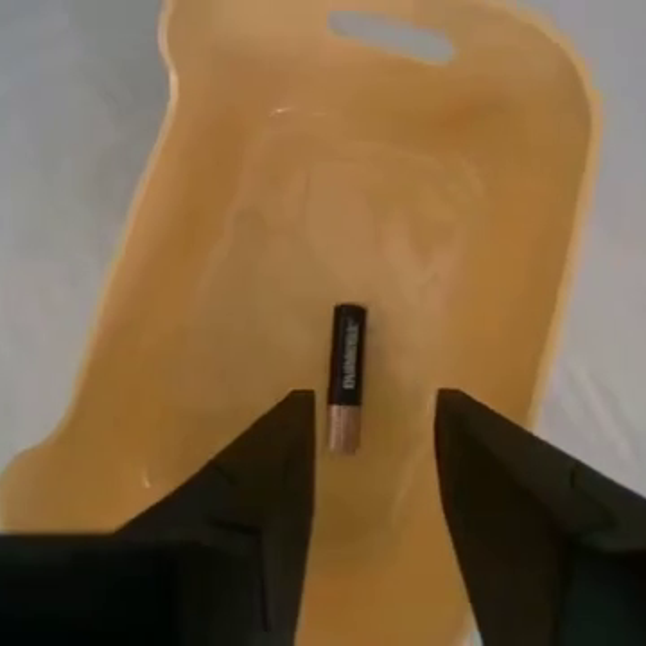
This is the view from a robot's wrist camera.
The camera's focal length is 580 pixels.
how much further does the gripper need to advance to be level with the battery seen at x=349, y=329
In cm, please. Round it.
6
